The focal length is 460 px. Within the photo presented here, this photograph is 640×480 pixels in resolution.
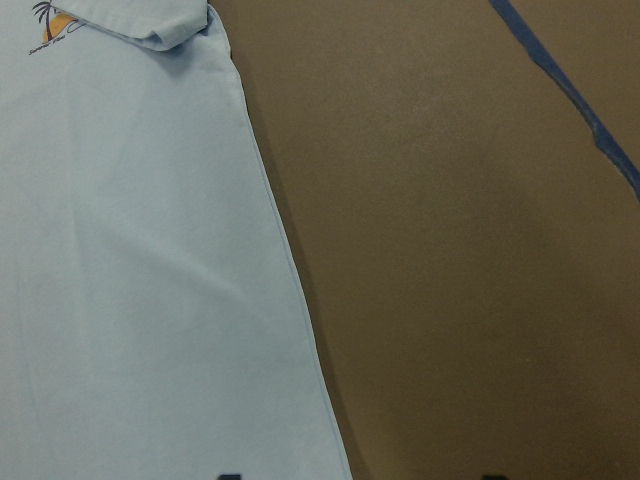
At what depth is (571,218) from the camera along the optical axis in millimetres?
238

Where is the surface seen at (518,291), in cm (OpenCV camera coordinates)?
(10.0, 2.7, 23.4)

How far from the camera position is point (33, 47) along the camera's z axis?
1.362ft

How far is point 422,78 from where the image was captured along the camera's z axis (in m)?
0.29

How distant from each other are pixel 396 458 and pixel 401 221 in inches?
4.85

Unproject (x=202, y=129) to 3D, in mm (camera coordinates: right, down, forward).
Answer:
(-84, -77, 326)

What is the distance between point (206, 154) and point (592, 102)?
23.8 centimetres

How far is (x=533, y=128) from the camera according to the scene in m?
0.26

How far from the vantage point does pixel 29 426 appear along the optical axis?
286 mm

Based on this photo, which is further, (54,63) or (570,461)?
(54,63)

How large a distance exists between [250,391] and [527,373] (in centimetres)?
14.3

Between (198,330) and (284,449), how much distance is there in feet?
0.28

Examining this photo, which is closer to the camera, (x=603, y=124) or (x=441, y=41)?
(x=603, y=124)

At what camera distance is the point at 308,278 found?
0.879 ft

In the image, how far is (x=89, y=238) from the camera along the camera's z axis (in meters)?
0.32

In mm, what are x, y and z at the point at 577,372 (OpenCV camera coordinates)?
(119, 62, 215)

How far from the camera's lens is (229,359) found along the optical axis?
0.866ft

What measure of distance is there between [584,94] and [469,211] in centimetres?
9.3

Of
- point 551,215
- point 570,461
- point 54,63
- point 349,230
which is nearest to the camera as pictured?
point 570,461

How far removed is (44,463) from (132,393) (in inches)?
2.68

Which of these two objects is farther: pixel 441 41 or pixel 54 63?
pixel 54 63

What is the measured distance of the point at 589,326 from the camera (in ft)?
0.72

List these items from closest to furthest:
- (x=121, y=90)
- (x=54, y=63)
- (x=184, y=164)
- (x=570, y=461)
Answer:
(x=570, y=461) → (x=184, y=164) → (x=121, y=90) → (x=54, y=63)
